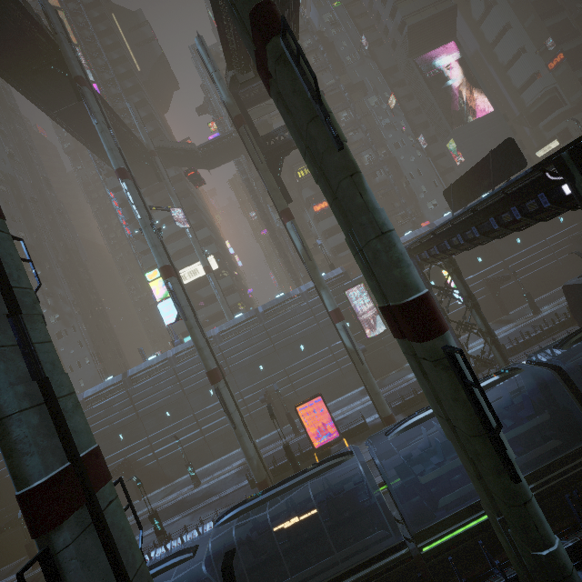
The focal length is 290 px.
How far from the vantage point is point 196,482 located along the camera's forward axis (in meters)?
29.2

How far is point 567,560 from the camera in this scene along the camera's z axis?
22.3ft

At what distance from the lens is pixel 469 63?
50156 millimetres

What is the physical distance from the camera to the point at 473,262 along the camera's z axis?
3609 centimetres

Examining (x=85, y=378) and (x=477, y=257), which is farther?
(x=85, y=378)

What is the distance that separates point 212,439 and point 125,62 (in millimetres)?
64675

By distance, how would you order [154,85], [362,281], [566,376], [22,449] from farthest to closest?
1. [154,85]
2. [362,281]
3. [566,376]
4. [22,449]

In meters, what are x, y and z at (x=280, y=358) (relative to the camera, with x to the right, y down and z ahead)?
(-1.27, 8.24, 35.38)

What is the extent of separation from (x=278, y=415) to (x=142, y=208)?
85.2 feet

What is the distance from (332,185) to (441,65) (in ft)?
324

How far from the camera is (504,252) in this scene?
36188 mm

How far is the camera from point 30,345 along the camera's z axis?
826 cm

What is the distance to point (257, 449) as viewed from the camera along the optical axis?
74.8ft

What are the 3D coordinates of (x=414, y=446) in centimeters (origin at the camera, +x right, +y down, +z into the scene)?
(560, 709, 1323)

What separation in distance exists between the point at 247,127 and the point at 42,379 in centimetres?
2308

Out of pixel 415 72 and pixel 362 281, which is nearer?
pixel 362 281

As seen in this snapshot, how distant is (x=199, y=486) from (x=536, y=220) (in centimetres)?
3418

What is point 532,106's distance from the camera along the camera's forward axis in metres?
62.8

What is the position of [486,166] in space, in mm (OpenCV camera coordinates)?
(12932, -8191, 19203)

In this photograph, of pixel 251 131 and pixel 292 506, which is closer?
pixel 292 506

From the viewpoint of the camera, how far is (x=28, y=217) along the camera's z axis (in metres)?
51.3

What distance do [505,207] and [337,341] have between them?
82.5 ft

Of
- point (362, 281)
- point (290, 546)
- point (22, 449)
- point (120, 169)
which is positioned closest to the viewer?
point (22, 449)
